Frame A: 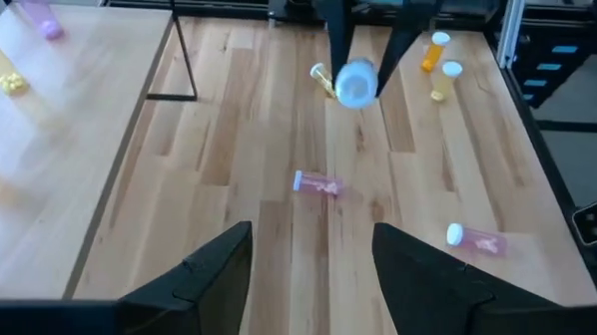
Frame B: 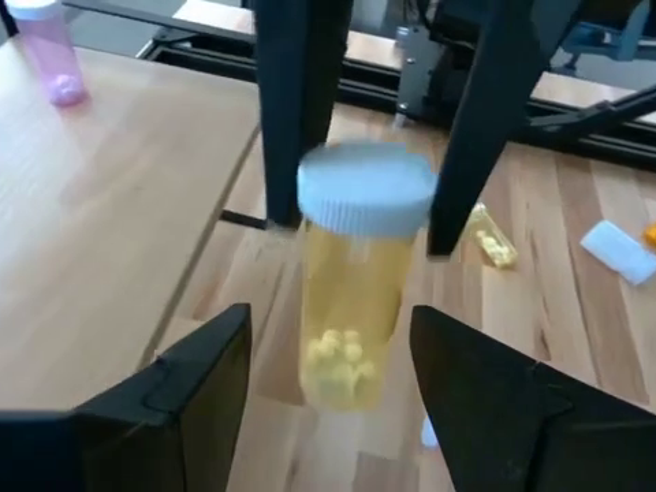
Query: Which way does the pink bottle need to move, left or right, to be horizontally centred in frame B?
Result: Right.
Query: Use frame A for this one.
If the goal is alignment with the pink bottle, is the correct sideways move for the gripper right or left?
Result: Right.
